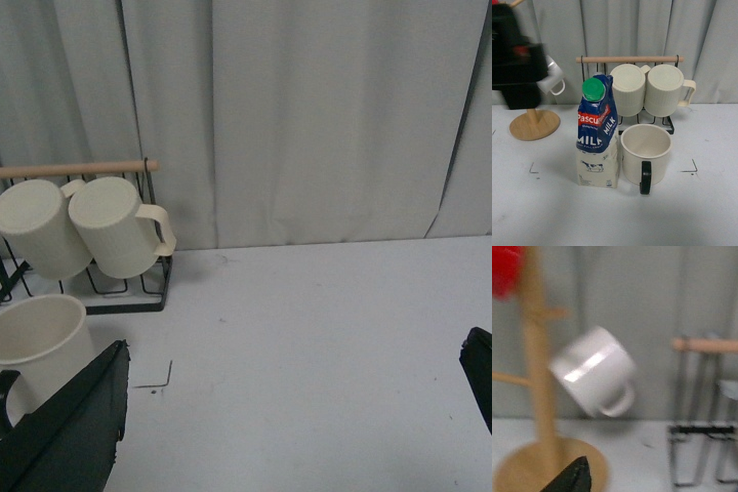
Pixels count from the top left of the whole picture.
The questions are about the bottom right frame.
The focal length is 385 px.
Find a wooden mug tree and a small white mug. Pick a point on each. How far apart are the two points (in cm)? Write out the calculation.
Wooden mug tree: at (538, 365), depth ≈ 34.3 cm
Small white mug: at (595, 369), depth ≈ 36.4 cm
Difference across the image ≈ 4.7 cm
Depth difference = 36.4 - 34.3 = 2.1 cm
Distance = √(difference across the image² + depth difference²) = √(4.7² + 2.1²) = 5.1 cm
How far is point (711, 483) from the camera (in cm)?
45.6
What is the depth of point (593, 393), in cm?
36.8
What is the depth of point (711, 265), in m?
0.409
